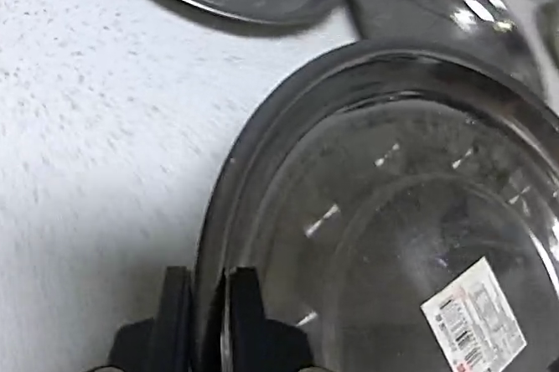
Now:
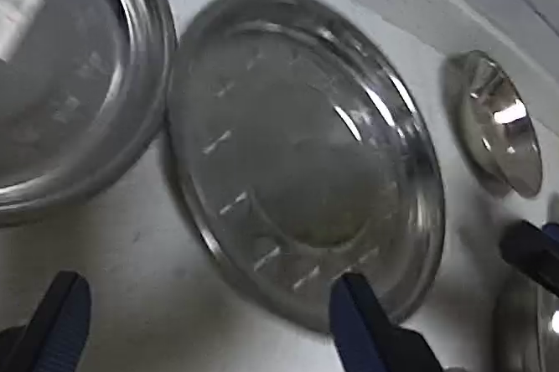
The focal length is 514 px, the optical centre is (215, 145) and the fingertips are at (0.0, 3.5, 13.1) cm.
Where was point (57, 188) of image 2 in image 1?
[285, 18]
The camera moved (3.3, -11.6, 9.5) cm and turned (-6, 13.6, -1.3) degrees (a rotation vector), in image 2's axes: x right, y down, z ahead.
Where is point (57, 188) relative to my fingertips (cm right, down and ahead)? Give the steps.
Same point in image 1: (285, 18)
Lens distortion: small
With the camera's turn undone = (285, 18) rotated by (6, -13.6, 1.3) degrees = (166, -40)
Disparity in y = -40 - 188 = -228 px
Pixels from centre = -40 - 145 = -185 px
Depth = (focal length * move down - pixels from centre * move ahead) / disparity = (514 * (-11.6) - (-185) * 9.5) / (-228) = (-5962.4 - (-1757.5)) / (-228) = -4204.9 / (-228) = 18.4 cm
Right of the camera ~ -5.9 cm
Down from the camera ~ 1.6 cm
From the fingertips = (right, down, depth) - fingertips = (-5.9, 1.6, 18.4) - (0.0, 3.5, 13.1) = (-5.9, -1.9, 5.3) cm
Between the fingers? no
